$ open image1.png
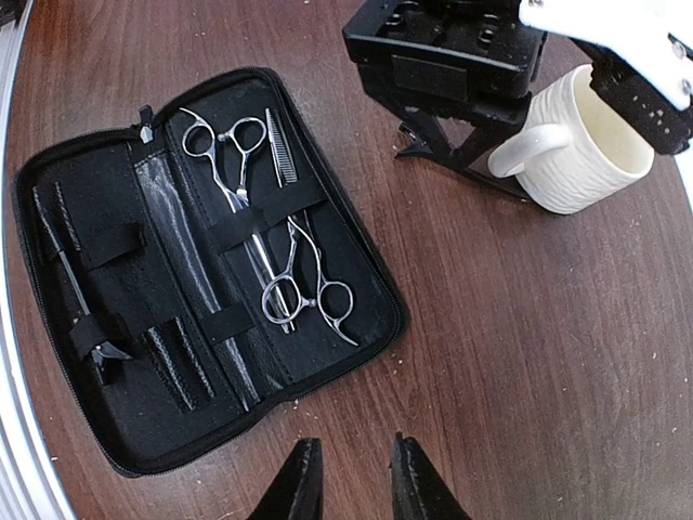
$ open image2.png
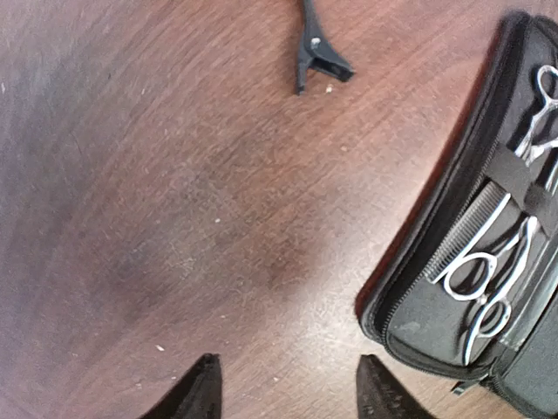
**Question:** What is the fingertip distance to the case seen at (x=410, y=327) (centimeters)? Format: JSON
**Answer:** {"answer_cm": 7.4}

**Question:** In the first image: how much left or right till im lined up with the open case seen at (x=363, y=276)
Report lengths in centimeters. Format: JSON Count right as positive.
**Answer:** {"right_cm": 0.5}

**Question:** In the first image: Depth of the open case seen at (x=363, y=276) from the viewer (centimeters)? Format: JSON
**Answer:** {"answer_cm": 23.3}

